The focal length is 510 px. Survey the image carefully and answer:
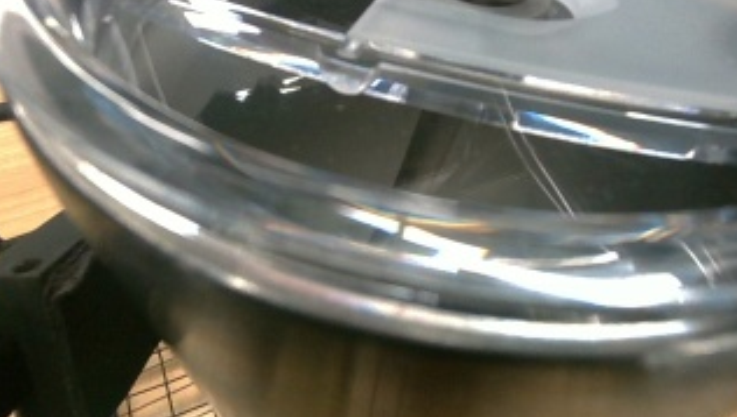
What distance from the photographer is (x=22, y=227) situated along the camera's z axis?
229mm

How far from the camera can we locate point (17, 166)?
247 millimetres

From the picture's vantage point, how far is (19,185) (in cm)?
24.1

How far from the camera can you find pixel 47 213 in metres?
0.23

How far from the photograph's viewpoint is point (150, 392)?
0.19 meters

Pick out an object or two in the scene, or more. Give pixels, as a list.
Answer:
- steel tumbler [427,292]
